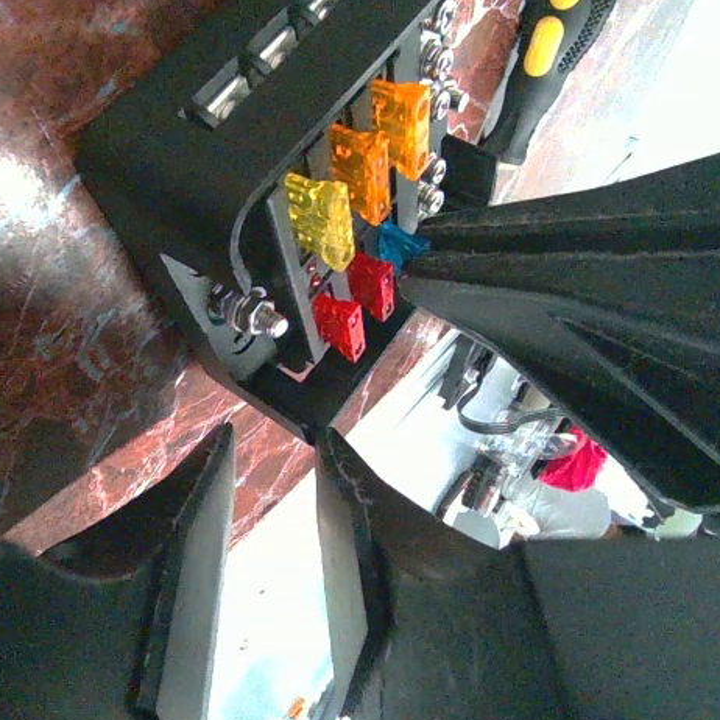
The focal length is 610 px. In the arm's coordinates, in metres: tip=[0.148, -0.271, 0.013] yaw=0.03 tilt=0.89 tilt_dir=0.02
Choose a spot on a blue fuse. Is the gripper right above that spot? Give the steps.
Blue fuse: at (396, 245)
Spot straight below the gripper: (195, 391)
Offset right in the image ≈ 0.040 m
Offset up in the image ≈ 0.037 m
Image right, in the arm's axes = (cos(yaw), sin(yaw)) = (cos(0.03), sin(0.03)) = (1.000, 0.030)
Image up, in the arm's axes = (-sin(yaw), cos(yaw)) = (-0.030, 1.000)
Move = offset right * image right + offset up * image up = 0.040 * (1.000, 0.030) + 0.037 * (-0.030, 1.000) = (0.039, 0.038) m
Goal = tip + move = (0.148, -0.271) + (0.039, 0.038) = (0.187, -0.233) m
Length of the move = sqrt(0.039^2 + 0.038^2) = 0.054 m
Lined up (within 0.02 m)? 0.054 >= 0.02, so no
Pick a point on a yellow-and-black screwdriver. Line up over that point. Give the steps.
Yellow-and-black screwdriver: at (563, 19)
Spot straight below the gripper: (195, 391)
Offset right in the image ≈ 0.164 m
Offset up in the image ≈ 0.044 m
Image right, in the arm's axes = (cos(yaw), sin(yaw)) = (cos(0.03), sin(0.03)) = (1.000, 0.030)
Image up, in the arm's axes = (-sin(yaw), cos(yaw)) = (-0.030, 1.000)
Move = offset right * image right + offset up * image up = 0.164 * (1.000, 0.030) + 0.044 * (-0.030, 1.000) = (0.163, 0.049) m
Goal = tip + move = (0.148, -0.271) + (0.163, 0.049) = (0.311, -0.222) m
Length of the move = sqrt(0.163^2 + 0.049^2) = 0.170 m
Lined up before the move (within 0.02 m)? 0.170 >= 0.02, so no
